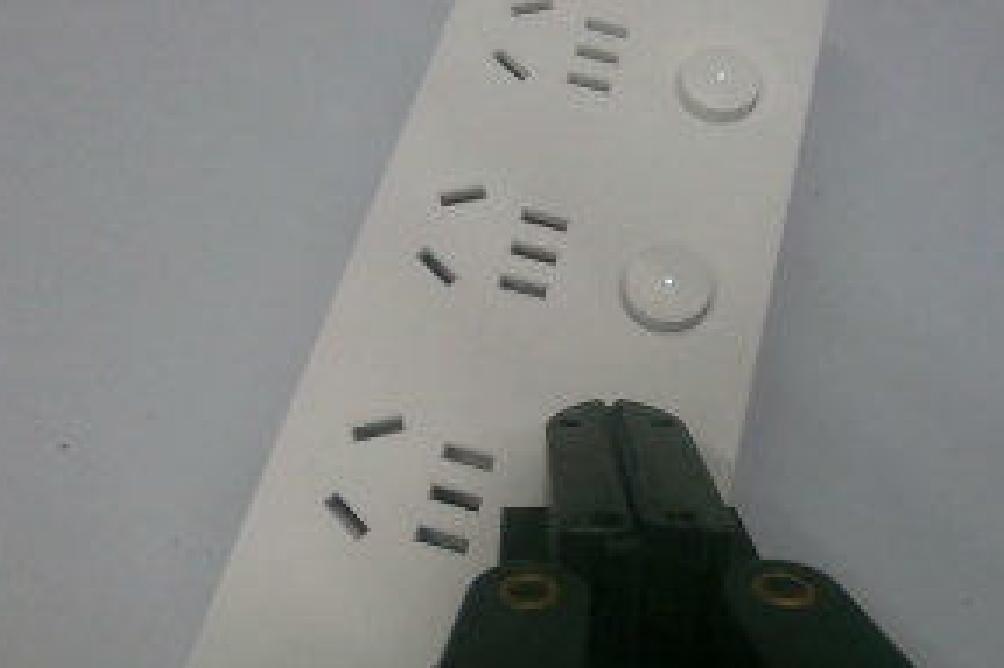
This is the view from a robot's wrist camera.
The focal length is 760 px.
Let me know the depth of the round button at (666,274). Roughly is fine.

10cm

